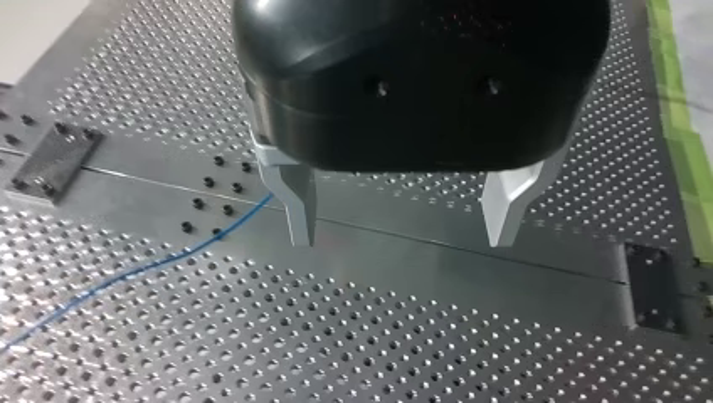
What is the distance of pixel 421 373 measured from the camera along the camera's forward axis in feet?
1.455

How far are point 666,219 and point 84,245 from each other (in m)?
0.614

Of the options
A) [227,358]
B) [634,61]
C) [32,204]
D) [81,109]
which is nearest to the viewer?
[227,358]

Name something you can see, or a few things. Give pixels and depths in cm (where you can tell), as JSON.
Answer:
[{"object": "thin blue cable", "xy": [126, 274]}, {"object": "perforated table", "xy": [421, 336], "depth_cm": 46.4}]

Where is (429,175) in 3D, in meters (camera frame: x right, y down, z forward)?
(0.077, -0.048, 0.581)

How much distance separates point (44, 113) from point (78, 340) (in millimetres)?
281

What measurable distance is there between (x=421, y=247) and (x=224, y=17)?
1.425 feet

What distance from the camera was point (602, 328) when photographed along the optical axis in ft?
1.618

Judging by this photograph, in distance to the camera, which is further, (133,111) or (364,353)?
(133,111)

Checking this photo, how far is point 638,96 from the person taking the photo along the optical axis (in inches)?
28.00

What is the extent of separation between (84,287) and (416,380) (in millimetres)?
300

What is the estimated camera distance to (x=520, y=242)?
1.774ft

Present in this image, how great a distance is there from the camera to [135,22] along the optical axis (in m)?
0.672

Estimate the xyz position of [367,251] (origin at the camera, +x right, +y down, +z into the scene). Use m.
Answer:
(0.005, 0.034, 0.510)

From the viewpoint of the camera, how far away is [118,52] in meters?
0.635

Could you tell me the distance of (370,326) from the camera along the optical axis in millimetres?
463

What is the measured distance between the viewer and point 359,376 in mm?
435

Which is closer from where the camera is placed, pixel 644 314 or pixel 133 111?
pixel 644 314
